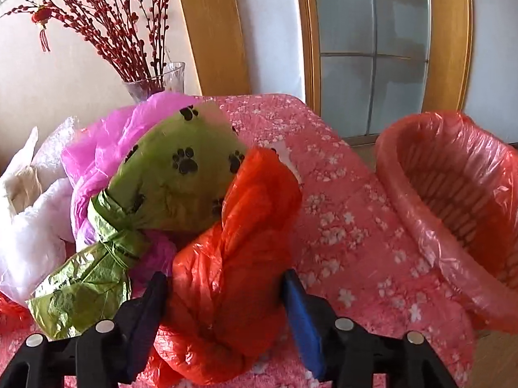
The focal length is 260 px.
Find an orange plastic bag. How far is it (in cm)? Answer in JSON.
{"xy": [224, 317], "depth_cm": 9.6}
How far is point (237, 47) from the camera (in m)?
0.66
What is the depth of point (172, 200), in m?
0.13
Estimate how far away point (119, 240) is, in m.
0.11
